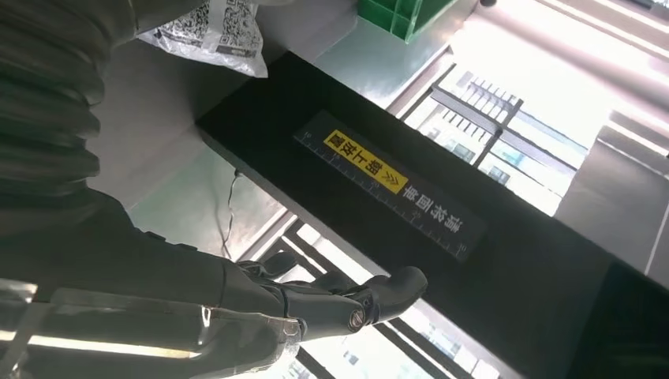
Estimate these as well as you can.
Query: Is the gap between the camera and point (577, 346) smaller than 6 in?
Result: no
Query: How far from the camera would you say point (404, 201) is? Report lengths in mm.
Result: The depth is 301 mm.
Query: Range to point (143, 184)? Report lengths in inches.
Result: It's 12.8 in away.
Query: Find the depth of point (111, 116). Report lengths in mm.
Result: About 261 mm.
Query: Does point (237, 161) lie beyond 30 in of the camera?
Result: no
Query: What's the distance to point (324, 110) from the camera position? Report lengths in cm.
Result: Estimated at 34.2 cm.
